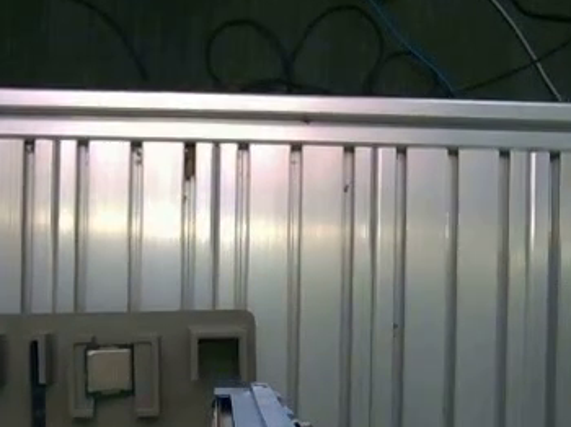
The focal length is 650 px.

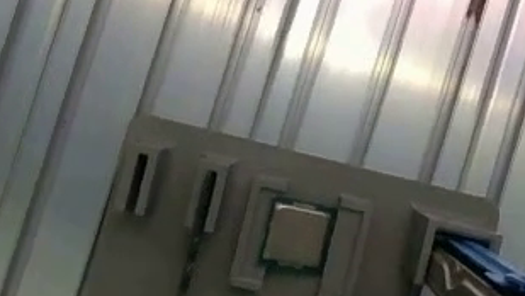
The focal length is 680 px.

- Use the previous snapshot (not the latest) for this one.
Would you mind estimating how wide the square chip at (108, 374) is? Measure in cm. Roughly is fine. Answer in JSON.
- {"value_cm": 3}
